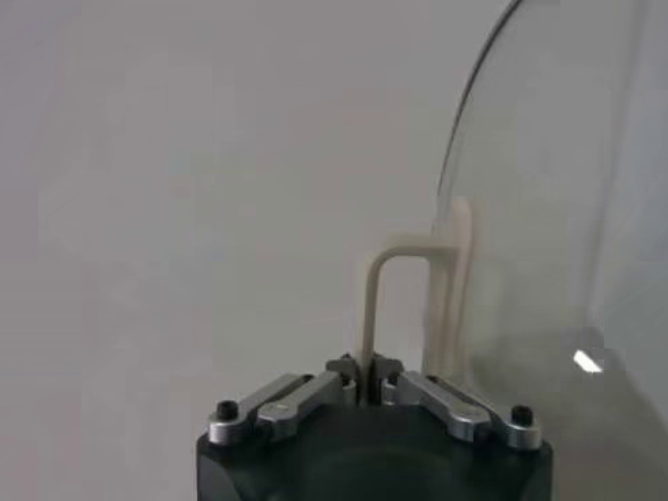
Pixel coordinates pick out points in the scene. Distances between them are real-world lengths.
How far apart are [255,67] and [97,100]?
20.2 cm

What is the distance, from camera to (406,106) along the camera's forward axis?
1.709ft

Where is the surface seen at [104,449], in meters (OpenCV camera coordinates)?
(-0.308, 0.267, 0.600)

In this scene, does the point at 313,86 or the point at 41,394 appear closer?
the point at 313,86

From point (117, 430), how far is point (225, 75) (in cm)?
47.9

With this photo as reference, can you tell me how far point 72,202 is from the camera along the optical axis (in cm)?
57.1

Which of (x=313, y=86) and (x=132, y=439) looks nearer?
(x=313, y=86)

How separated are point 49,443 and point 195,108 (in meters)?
0.49

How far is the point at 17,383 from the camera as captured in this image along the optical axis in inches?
23.71

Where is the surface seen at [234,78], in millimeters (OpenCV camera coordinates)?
(-119, -206, 540)

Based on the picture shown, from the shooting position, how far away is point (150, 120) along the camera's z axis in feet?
1.81

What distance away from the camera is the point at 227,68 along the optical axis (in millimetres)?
537

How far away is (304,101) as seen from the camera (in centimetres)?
53.5

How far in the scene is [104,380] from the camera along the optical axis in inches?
23.26

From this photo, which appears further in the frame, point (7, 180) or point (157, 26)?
point (7, 180)

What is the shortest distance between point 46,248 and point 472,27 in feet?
1.92

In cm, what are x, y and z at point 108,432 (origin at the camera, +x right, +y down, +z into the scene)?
(-30.1, 24.2, 59.7)

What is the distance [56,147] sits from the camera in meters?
0.56

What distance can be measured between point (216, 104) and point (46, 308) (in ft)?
1.14

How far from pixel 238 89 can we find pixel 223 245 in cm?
19.0

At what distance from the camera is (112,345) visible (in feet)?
1.92
